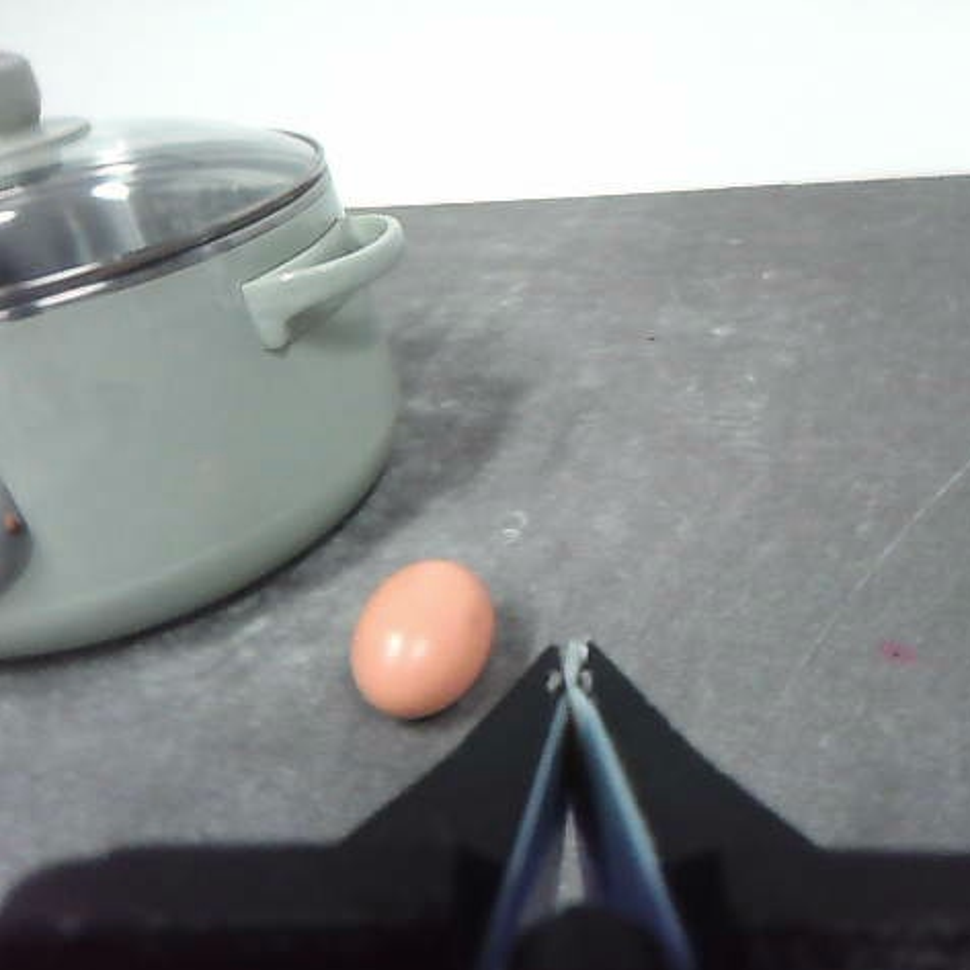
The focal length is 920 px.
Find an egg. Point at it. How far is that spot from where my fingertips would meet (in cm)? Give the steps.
Where the fingertips would meet: at (571, 667), depth ≈ 13.4 cm
Egg: at (423, 638), depth ≈ 28.4 cm
Ahead = object depth - fingertip depth = 28.4 - 13.4 = 15.0 cm
Right of the fingertips ≈ -4.6 cm
Down from the fingertips ≈ 2.0 cm
Distance = sqrt(ahead^2 + right^2 + down^2) = sqrt(15.0^2 + (-4.6)^2 + 2.0^2) = 15.8 cm
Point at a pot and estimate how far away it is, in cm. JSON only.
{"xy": [128, 431], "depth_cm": 29.8}
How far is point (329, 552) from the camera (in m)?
0.386
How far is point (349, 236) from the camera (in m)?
0.361
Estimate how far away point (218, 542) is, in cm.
32.9
